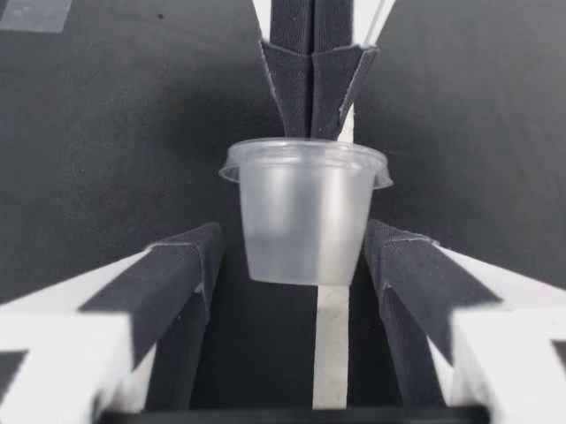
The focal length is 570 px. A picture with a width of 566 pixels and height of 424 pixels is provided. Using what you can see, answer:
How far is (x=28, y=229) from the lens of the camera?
0.17 metres

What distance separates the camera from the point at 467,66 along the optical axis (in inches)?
7.98

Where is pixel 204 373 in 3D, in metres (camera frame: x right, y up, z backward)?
(-0.026, -0.045, -0.154)

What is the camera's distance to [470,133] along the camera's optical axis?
191 mm

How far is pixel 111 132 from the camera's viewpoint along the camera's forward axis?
0.606 ft

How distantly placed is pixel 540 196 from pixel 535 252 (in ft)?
0.07

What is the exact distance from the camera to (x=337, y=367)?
15.5 centimetres

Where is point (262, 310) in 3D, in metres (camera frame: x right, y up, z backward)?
(-0.011, -0.029, -0.162)

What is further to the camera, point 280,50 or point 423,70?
point 423,70

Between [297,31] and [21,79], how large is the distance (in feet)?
0.36

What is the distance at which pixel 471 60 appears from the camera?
0.669 ft

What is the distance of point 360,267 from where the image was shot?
16.9 centimetres

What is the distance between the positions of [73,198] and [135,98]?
1.60 inches

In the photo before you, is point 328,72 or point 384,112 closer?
point 328,72

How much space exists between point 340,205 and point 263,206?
0.02 meters

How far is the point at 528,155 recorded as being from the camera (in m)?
0.19

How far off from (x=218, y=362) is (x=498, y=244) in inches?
3.58

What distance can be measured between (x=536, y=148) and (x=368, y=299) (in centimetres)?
8.0

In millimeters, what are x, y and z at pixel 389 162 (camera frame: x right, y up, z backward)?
(29, 15, -184)

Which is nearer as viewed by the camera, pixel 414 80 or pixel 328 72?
pixel 328 72

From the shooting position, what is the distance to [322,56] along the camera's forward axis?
0.450ft
